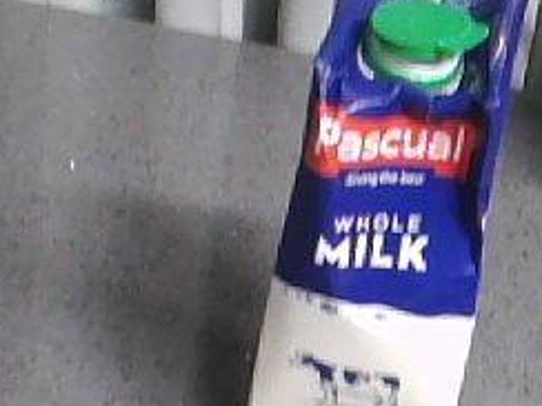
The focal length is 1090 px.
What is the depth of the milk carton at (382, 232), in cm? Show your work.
Physical span ~ 6.2 cm
Edge pixels: (287, 213), (481, 252)
Span in pixels = sqrt((481 - 287)**2 + (252 - 213)**2) = 198 px
Depth = focal length * physical span / span in pixels = 1090 * 6.2 / 198 = 34.1 cm
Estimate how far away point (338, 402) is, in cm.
38.2
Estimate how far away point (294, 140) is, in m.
0.65
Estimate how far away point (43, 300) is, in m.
0.49
